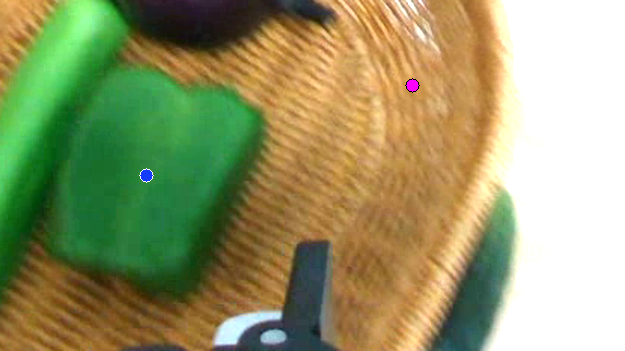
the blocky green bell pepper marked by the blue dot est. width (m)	0.06
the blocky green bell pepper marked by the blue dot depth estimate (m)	0.31
